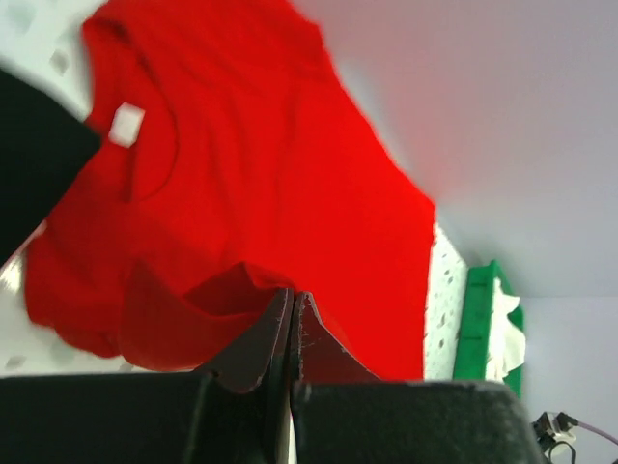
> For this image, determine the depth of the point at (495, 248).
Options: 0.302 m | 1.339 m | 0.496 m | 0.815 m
0.815 m
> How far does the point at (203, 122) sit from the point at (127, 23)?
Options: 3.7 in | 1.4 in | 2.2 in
3.7 in
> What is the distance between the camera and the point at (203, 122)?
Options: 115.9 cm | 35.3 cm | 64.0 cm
35.3 cm
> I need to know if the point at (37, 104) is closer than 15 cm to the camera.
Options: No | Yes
No
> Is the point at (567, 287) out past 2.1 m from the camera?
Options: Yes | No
No
